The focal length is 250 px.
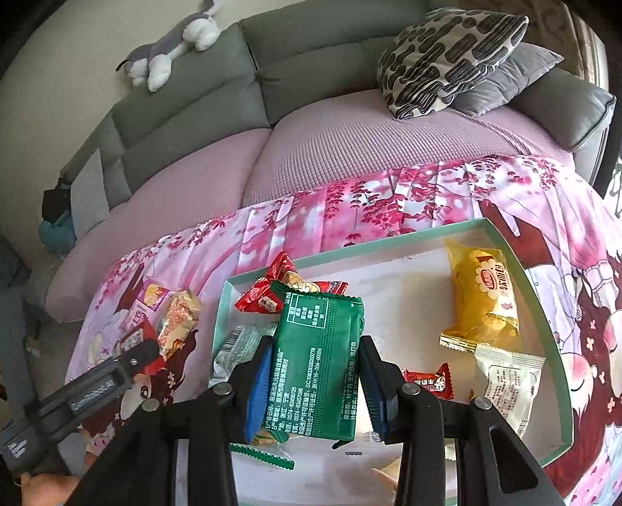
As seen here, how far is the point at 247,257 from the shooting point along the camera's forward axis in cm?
31.8

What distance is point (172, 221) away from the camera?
0.522 metres

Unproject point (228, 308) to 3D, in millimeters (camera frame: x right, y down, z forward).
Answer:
(-89, 58, 252)

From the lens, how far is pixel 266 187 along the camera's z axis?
0.453 meters

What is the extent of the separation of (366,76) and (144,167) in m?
1.009

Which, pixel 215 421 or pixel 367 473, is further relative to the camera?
pixel 367 473

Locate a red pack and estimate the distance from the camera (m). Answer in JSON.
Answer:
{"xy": [265, 301], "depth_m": 0.201}

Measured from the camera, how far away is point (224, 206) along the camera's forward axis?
0.506 m

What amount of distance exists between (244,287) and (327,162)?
0.269 m

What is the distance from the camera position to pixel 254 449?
149 millimetres

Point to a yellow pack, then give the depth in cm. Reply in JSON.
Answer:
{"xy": [482, 299], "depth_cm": 13.9}

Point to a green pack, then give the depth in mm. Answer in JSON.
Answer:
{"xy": [317, 364], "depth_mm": 103}

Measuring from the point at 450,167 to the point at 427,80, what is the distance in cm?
23.3

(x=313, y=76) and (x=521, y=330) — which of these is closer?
(x=521, y=330)

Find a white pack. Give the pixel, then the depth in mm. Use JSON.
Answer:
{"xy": [511, 384], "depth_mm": 108}

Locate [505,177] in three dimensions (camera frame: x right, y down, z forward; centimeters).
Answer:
(28.3, -12.0, 27.0)

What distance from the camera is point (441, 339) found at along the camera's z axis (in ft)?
0.465

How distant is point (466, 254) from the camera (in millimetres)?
175

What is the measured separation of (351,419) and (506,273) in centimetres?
15.7

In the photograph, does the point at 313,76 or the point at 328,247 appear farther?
the point at 313,76

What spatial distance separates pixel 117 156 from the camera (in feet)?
3.055
